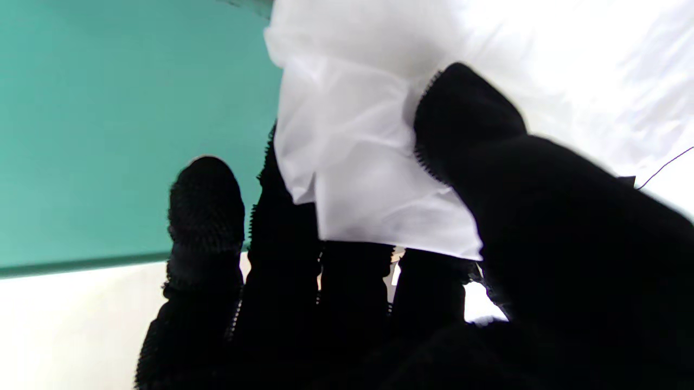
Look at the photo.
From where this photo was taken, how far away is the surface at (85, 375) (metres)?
Approximately 0.466 m.
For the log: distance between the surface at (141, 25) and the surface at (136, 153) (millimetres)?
Approximately 56 mm.
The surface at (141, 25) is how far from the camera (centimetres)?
Approximately 12.8 cm.
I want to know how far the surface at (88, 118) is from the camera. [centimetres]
Approximately 12.1 cm.
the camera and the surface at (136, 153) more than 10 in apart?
No.
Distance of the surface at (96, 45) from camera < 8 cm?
No.
